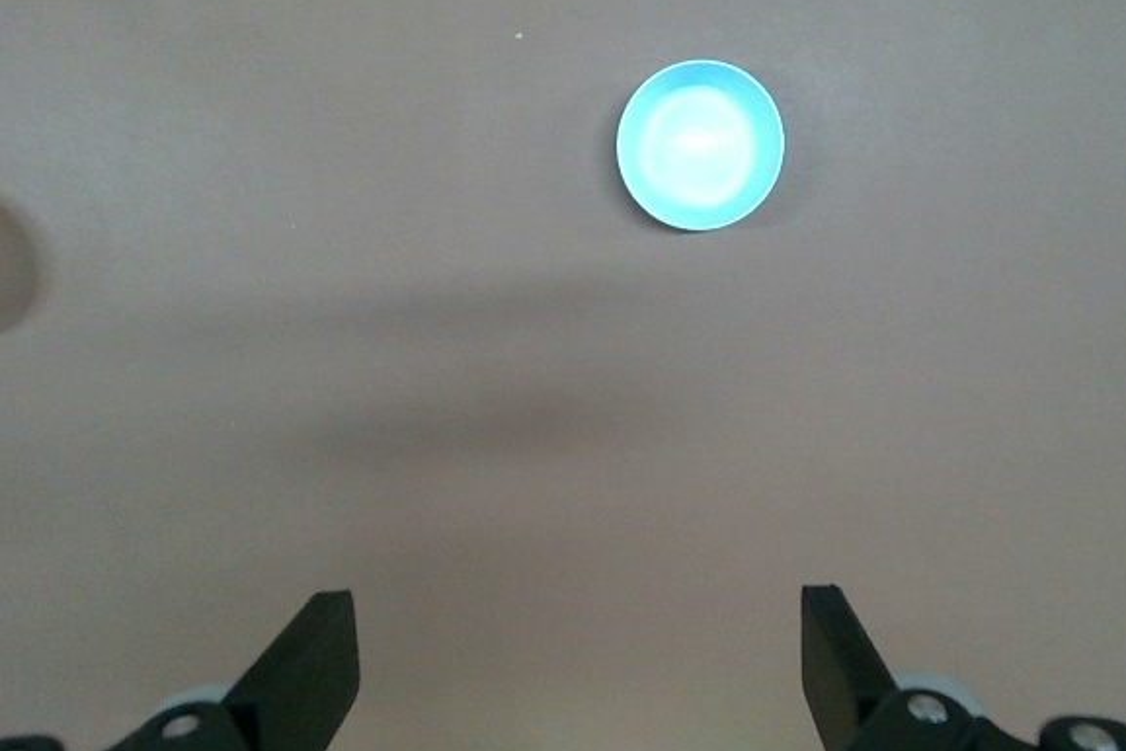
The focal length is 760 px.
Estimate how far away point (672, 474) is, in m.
0.637
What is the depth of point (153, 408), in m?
0.638
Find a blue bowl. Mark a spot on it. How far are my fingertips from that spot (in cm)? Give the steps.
Where the fingertips would meet: at (579, 599), depth ≈ 16.4 cm
Blue bowl: at (699, 137), depth ≈ 58.0 cm
Ahead = object depth − fingertip depth = 58.0 − 16.4 = 41.6 cm
Right of the fingertips ≈ 6.5 cm
Down from the fingertips ≈ -20.4 cm
Total distance = √(ahead² + right² + down²) = √(41.6² + 6.5² + (-20.4)²) = 46.8 cm
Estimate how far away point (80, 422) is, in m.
0.642
